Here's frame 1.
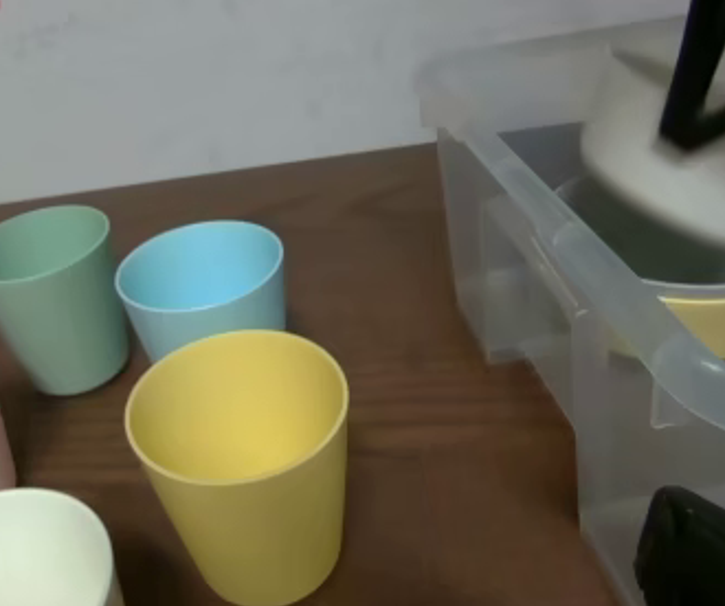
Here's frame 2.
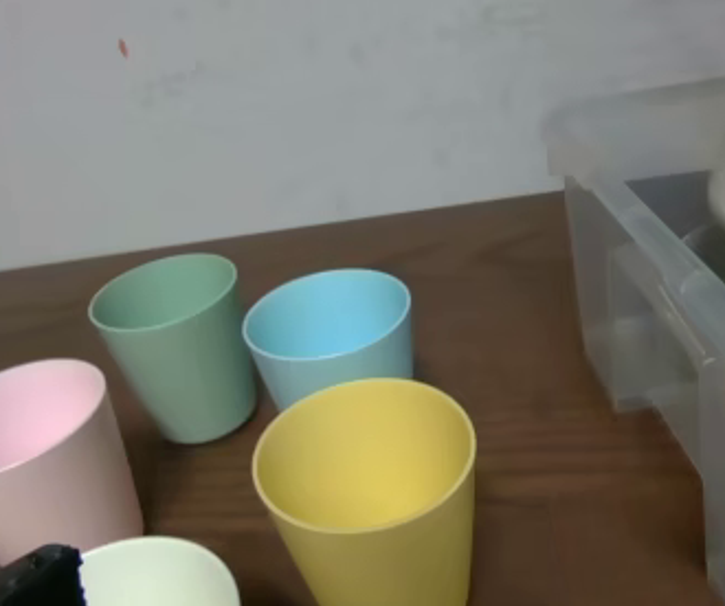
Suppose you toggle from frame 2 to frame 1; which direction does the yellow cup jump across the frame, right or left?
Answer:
left
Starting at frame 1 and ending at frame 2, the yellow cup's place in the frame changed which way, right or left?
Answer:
right
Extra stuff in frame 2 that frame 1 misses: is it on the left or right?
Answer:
left
